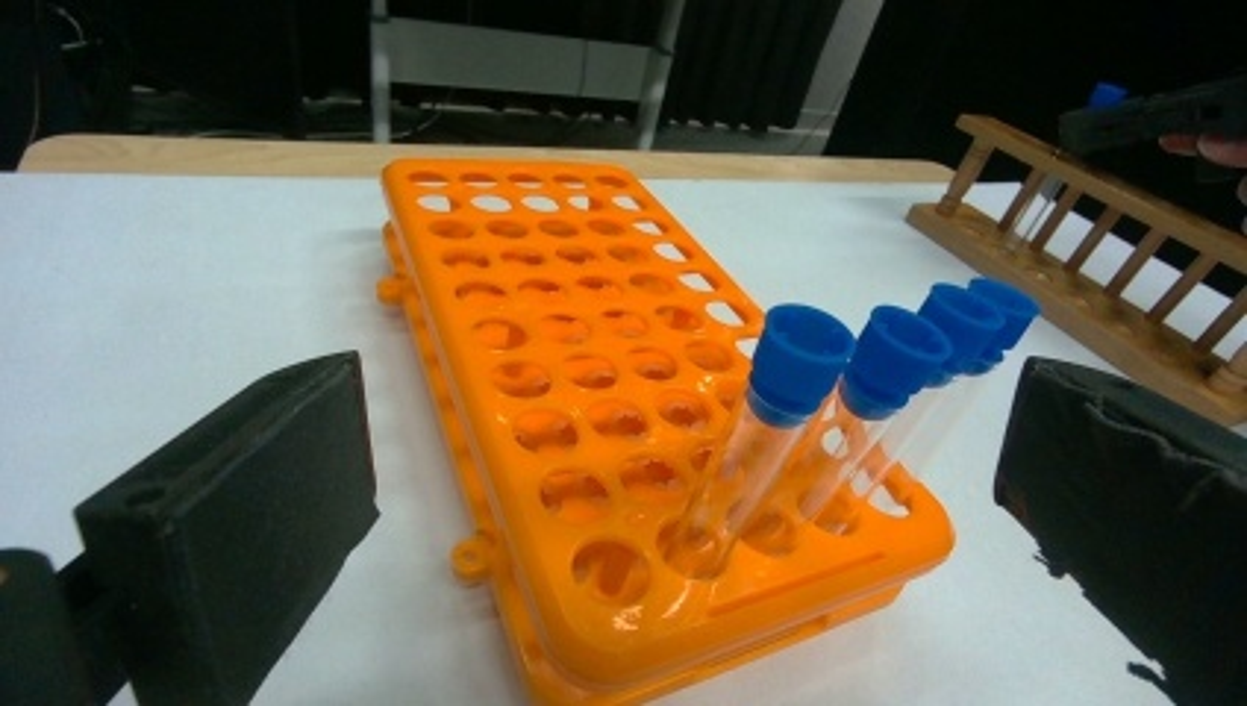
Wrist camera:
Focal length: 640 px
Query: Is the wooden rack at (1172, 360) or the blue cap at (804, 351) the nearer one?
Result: the blue cap
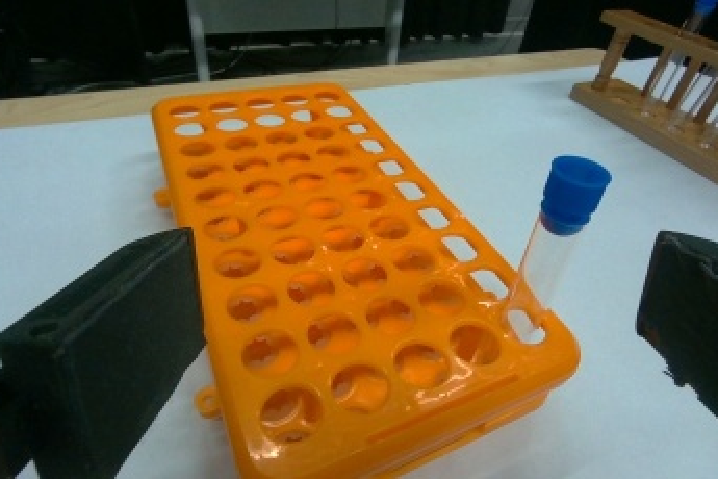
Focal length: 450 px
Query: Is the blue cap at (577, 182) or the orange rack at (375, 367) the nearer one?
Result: the blue cap
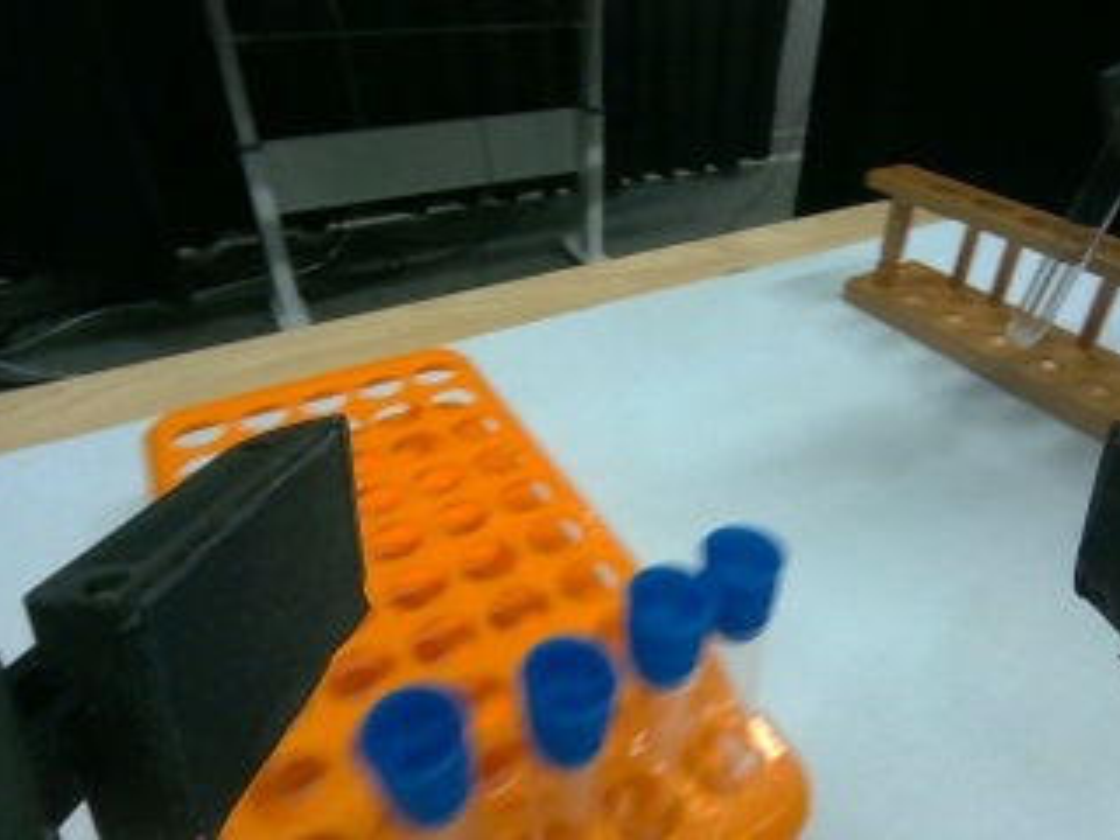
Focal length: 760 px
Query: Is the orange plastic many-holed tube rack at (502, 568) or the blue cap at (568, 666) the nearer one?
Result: the blue cap
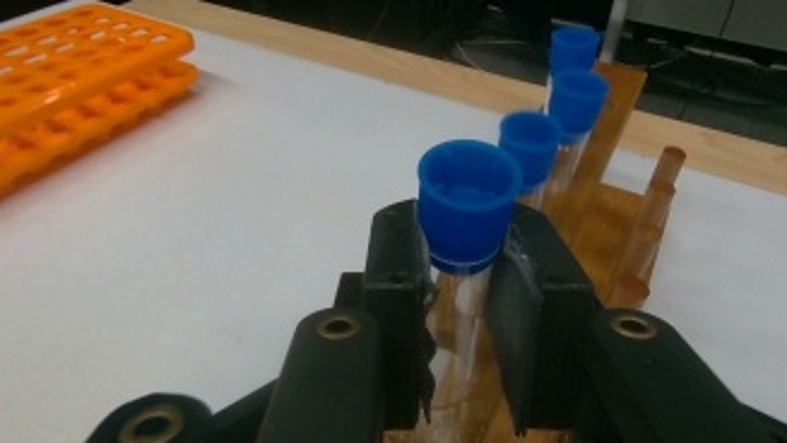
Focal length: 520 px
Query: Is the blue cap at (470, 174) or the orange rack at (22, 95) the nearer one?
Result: the blue cap
